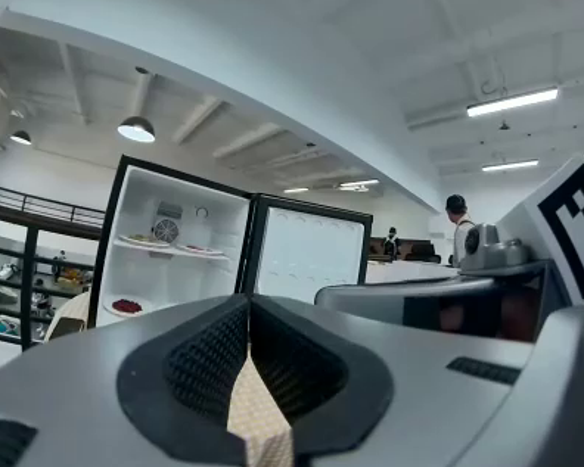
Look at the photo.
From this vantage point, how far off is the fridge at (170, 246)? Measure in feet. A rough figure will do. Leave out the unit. 2
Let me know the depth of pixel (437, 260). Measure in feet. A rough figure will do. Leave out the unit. 10
